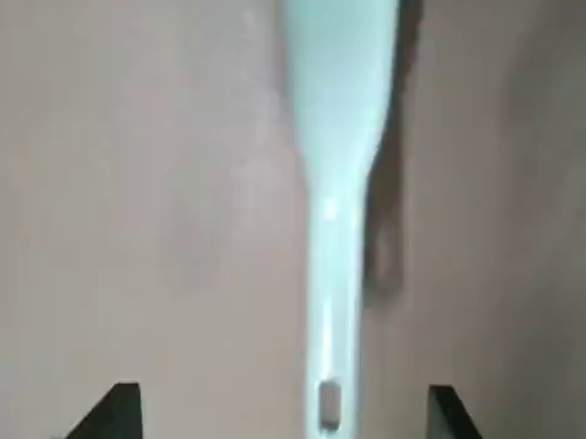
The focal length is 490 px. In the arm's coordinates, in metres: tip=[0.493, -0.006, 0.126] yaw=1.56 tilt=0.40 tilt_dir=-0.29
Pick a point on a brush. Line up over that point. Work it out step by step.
Brush: at (336, 164)
Where the gripper would land: (313, 279)
Offset right in the image ~ 0.008 m
Offset up in the image ~ 0.049 m
Image right, in the arm's axes = (cos(yaw), sin(yaw)) = (cos(1.56), sin(1.56)) = (0.011, 1.000)
Image up, in the arm's axes = (-sin(yaw), cos(yaw)) = (-1.000, 0.011)
Move = offset right * image right + offset up * image up = 0.008 * (0.011, 1.000) + 0.049 * (-1.000, 0.011) = (-0.049, 0.009) m
Target = tip + move = (0.493, -0.006) + (-0.049, 0.009) = (0.444, 0.003) m
Length of the move = sqrt((-0.049)**2 + 0.009**2) = 0.050 m
Lined up already (within 0.02 m)? 0.050 >= 0.02, so no
